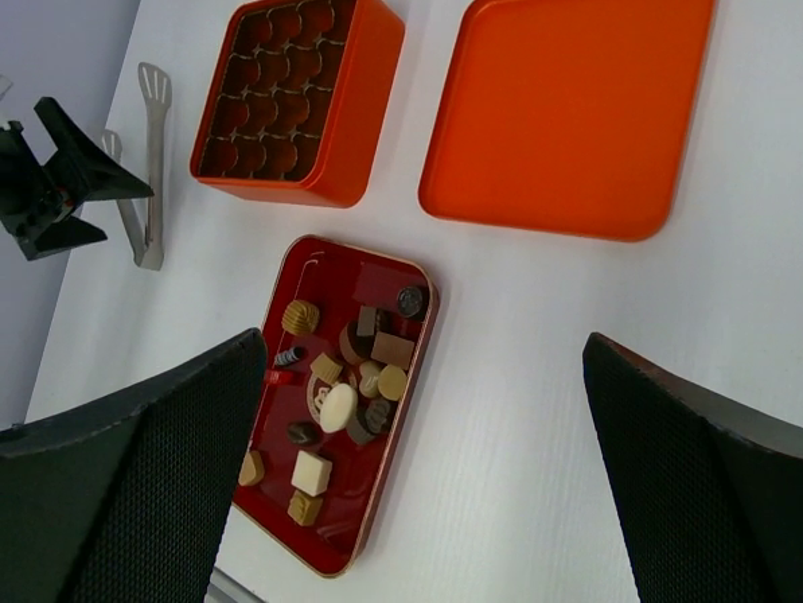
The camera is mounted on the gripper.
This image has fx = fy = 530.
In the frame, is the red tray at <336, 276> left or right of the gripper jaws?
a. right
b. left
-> b. left
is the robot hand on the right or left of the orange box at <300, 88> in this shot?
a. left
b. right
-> b. right
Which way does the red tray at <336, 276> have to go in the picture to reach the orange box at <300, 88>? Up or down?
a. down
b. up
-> b. up
